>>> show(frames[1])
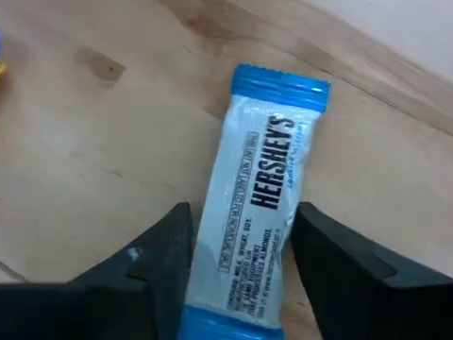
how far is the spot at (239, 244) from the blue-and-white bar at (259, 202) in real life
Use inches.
roughly 0.6 inches

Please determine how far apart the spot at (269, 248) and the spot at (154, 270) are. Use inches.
roughly 1.7 inches

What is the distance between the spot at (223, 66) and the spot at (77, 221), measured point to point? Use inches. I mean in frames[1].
roughly 3.1 inches

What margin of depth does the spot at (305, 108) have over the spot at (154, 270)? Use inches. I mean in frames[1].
roughly 1.7 inches

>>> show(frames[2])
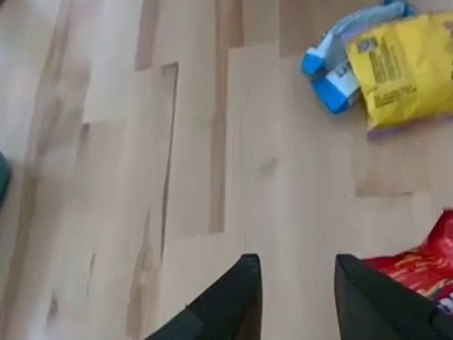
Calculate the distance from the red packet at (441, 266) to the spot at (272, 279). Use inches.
roughly 3.8 inches

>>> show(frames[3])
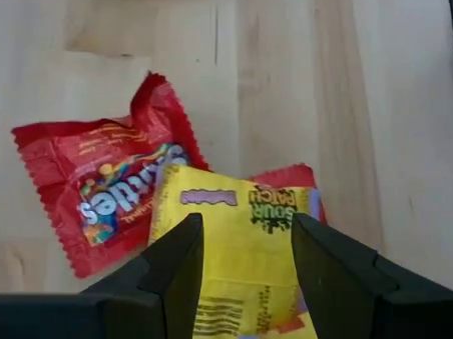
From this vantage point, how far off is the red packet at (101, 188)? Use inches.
roughly 5.5 inches

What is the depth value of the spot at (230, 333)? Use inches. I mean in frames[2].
roughly 2.5 inches

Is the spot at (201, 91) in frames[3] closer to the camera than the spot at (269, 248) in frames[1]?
no

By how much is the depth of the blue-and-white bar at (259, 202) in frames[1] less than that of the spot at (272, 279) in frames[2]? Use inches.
6.2 inches

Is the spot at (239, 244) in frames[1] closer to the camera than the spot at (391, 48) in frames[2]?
yes

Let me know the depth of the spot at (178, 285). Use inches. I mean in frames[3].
roughly 2.6 inches

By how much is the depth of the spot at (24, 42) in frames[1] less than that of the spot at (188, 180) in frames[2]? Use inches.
7.4 inches

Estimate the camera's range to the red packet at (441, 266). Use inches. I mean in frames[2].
roughly 8.1 inches

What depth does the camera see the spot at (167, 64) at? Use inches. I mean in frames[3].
roughly 6.7 inches

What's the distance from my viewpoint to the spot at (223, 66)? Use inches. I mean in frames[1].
roughly 4.6 inches

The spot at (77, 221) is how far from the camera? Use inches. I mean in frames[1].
roughly 4.3 inches

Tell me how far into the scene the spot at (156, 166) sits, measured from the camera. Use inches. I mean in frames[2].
roughly 12.7 inches

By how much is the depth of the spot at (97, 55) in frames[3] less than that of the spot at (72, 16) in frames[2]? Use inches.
11.0 inches

